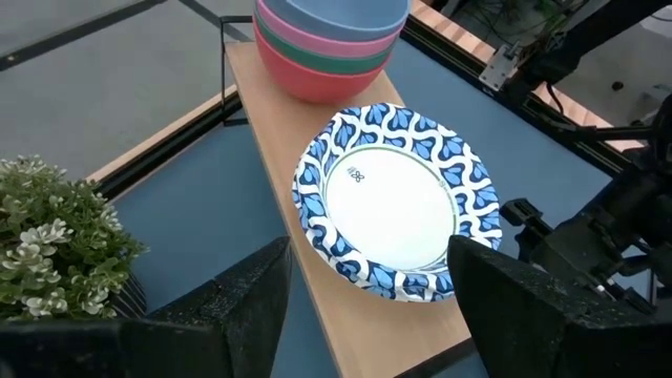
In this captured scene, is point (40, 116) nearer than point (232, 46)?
No

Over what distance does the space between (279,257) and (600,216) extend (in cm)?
38.1

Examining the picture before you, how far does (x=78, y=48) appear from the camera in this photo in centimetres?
146.6

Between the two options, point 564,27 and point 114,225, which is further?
point 564,27

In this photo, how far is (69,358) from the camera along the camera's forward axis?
35 millimetres

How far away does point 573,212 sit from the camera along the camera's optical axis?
62.7 centimetres

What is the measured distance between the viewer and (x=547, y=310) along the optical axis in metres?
0.06

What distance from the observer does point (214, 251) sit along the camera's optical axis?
417mm

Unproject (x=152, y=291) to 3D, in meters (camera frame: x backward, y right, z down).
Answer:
(-0.371, -0.205, 0.109)

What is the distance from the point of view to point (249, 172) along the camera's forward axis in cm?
48.8

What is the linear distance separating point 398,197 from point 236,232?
8.89 inches

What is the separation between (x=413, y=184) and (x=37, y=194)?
0.29 metres

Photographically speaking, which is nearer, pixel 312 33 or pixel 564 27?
pixel 312 33

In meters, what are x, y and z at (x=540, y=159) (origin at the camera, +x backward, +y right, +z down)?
(-0.684, 0.407, -0.067)

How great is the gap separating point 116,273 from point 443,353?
24.9 centimetres

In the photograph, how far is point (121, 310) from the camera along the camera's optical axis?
0.952 feet

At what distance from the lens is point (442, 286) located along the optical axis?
9.51 inches
